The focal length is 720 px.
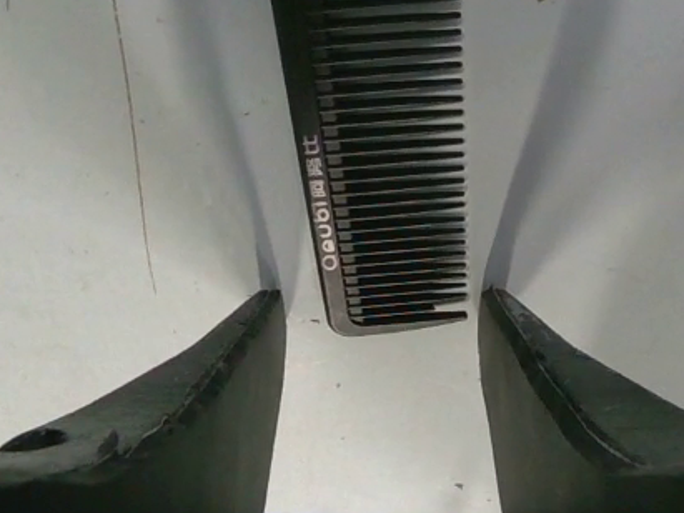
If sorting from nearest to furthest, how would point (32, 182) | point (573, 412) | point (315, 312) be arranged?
point (573, 412), point (32, 182), point (315, 312)

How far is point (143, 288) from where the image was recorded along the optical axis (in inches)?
5.96

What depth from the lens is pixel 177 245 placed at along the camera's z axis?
0.142 meters

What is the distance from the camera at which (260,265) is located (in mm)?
145

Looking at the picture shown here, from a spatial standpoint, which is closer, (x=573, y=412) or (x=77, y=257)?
(x=573, y=412)

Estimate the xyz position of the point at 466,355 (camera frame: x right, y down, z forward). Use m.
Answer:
(0.028, 0.022, 0.161)

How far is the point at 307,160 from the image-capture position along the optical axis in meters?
0.127

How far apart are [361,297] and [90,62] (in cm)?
6.8

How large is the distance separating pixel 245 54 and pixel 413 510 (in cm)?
14.7

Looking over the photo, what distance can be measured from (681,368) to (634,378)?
0.42 inches

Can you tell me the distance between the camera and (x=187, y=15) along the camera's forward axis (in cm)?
10.9

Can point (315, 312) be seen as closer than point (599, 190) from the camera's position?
No

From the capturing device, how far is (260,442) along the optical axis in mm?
117

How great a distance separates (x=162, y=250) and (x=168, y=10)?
0.167 ft

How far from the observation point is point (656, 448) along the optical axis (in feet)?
0.220

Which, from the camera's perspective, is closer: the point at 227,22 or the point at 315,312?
the point at 227,22

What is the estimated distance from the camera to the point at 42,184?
0.134 metres

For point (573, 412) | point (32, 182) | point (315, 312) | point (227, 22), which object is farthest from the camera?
point (315, 312)

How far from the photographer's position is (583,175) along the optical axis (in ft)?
0.413

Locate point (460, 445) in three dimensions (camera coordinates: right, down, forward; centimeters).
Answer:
(3.1, 4.8, 18.5)

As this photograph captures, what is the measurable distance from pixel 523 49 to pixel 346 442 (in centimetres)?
11.4

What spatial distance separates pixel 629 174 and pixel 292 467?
12.0 centimetres

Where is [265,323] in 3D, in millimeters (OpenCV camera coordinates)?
(-13, 11, 125)
